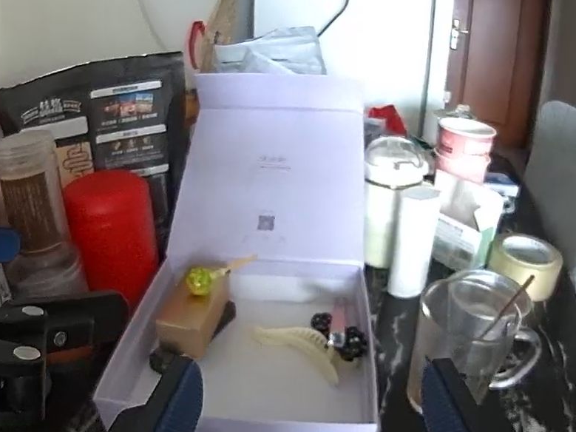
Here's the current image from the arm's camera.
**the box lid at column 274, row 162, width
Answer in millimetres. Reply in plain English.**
Something like 221 millimeters.

